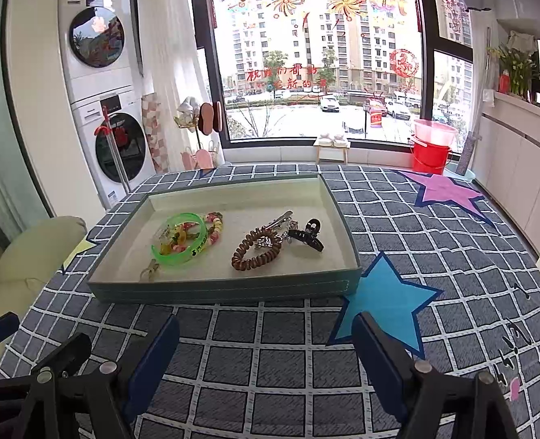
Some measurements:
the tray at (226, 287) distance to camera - 21.3 cm
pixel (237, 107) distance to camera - 199.7 cm
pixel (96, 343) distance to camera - 18.6 cm
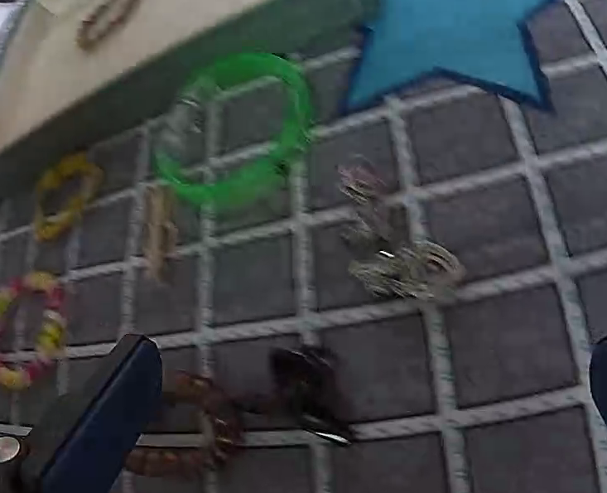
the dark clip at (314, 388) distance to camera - 15.8 cm
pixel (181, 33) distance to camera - 27.6 cm
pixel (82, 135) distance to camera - 26.3 cm
